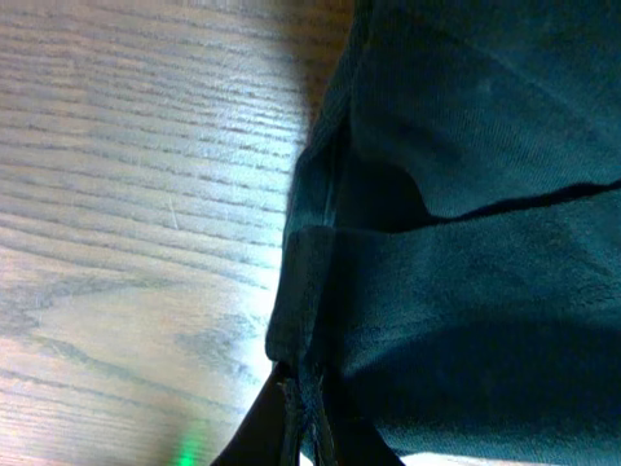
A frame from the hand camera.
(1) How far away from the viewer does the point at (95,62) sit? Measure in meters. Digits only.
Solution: 0.12
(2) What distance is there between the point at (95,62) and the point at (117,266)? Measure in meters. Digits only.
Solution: 0.07
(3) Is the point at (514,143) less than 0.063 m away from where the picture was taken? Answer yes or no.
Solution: No.
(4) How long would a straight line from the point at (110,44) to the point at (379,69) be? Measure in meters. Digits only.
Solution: 0.08
